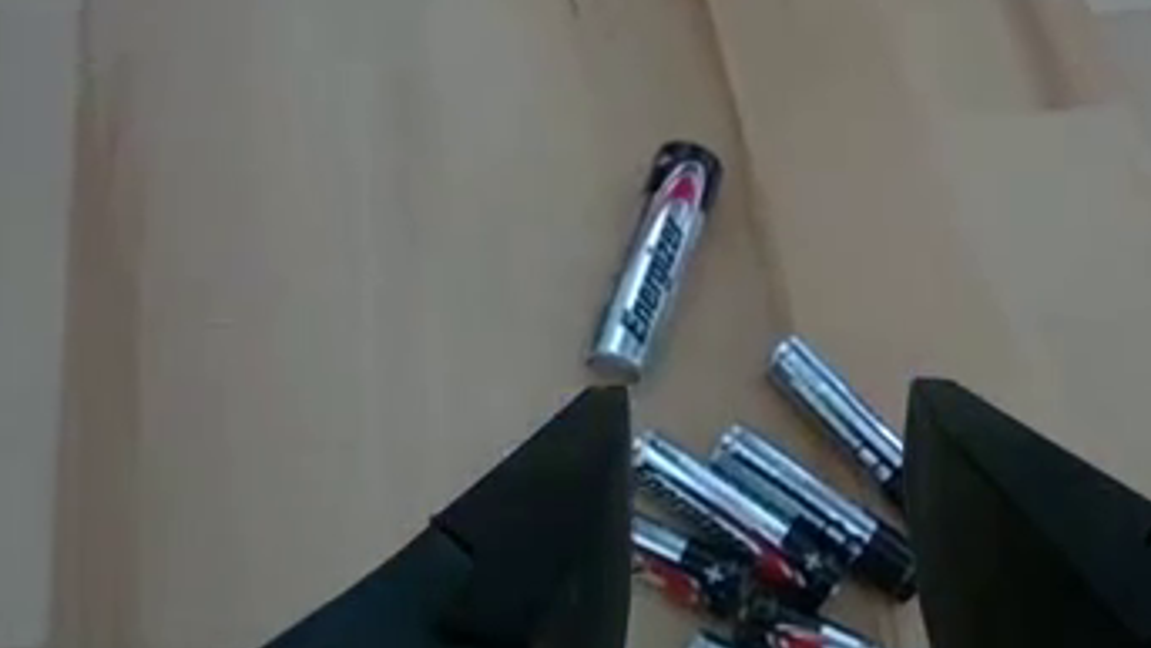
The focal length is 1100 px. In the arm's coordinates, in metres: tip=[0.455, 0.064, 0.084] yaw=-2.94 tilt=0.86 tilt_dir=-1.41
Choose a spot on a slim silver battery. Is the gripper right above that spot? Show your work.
Slim silver battery: pixel (803, 374)
Spot straight below the gripper: (678, 596)
Error right in the picture ~ 0.024 m
Error up in the picture ~ 0.040 m
Picture right, in the arm's axes = (cos(yaw), sin(yaw)) = (cos(-2.94), sin(-2.94)) = (-0.980, -0.200)
Picture up, in the arm's axes = (-sin(yaw), cos(yaw)) = (0.200, -0.980)
Move = error right * picture right + error up * picture up = 0.024 * (-0.980, -0.200) + 0.040 * (0.200, -0.980) = (-0.016, -0.044) m
Target = tip + move = (0.455, 0.064) + (-0.016, -0.044) = (0.439, 0.020) m
Distance to move = sqrt((-0.016)**2 + (-0.044)**2) = 0.047 m
Lined up (within 0.02 m)? 0.047 >= 0.02, so no
